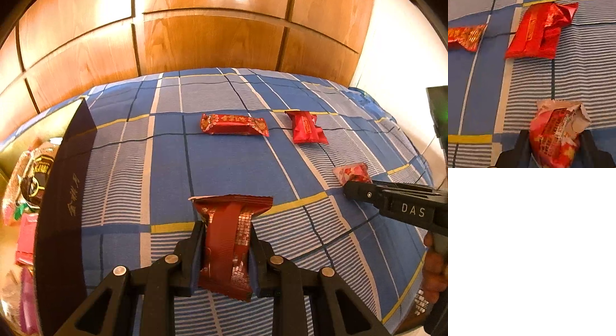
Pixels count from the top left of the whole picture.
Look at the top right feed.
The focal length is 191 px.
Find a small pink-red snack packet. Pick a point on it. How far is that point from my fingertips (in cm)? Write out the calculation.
Where the fingertips would meet: pixel (556, 137), depth ≈ 12.9 cm
Small pink-red snack packet: pixel (556, 138), depth ≈ 9.8 cm
Forward = object depth − fingertip depth = 9.8 − 12.9 = -3.1 cm
Right of the fingertips ≈ 0.0 cm
Down from the fingertips ≈ -0.8 cm
Straight-line distance = √(forward² + right² + down²) = √((-3.1)² + 0.0² + (-0.8)²) = 3.2 cm
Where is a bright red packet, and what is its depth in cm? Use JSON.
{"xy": [542, 31], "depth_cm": 16.3}
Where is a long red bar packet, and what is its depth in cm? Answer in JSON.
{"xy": [455, 38], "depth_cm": 18.3}
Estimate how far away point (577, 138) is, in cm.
10.5
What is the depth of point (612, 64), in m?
0.154
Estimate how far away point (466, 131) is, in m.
0.142
